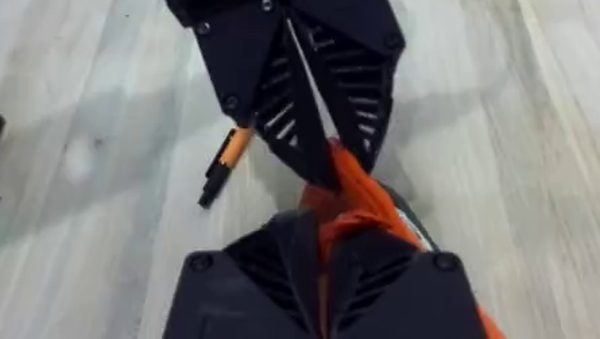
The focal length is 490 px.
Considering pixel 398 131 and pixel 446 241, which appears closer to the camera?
pixel 446 241

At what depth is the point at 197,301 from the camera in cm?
13.3

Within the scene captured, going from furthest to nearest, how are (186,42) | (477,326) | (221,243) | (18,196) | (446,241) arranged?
(186,42)
(18,196)
(221,243)
(446,241)
(477,326)

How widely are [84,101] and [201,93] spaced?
10.1cm

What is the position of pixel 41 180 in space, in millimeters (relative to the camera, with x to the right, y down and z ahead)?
(-194, 8, 378)

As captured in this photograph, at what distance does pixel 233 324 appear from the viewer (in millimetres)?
125

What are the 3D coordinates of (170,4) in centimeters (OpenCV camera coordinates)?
(-5.7, -7.3, 22.4)

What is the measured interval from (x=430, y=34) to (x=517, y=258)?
0.197 meters

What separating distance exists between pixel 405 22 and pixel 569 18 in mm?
127

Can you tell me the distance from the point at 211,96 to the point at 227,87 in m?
0.186

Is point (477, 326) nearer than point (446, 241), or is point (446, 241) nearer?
point (477, 326)

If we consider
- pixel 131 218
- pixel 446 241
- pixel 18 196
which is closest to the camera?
pixel 446 241

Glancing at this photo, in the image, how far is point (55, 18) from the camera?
489 mm

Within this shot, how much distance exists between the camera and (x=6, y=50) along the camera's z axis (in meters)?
0.472

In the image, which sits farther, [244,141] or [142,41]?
[142,41]

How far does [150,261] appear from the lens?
0.324m

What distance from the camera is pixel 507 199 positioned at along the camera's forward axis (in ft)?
1.007

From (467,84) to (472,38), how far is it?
0.049 metres

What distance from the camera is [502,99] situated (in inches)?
13.79

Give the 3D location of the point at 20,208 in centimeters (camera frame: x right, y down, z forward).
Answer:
(-20.3, 2.9, 36.6)

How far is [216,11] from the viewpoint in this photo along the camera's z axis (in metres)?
0.222

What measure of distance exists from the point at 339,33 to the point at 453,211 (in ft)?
0.485

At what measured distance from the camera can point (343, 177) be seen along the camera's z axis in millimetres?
230
